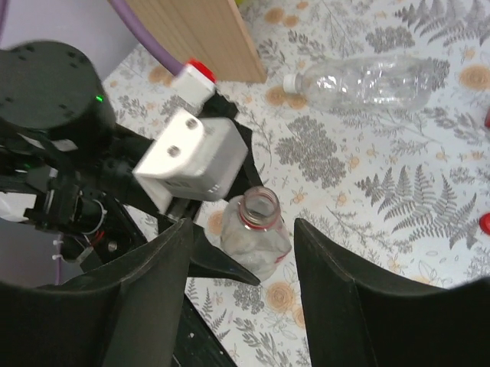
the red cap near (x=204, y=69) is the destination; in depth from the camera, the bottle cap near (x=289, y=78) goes closer
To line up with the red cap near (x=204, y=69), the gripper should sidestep left.
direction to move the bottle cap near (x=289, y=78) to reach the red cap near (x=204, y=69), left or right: left
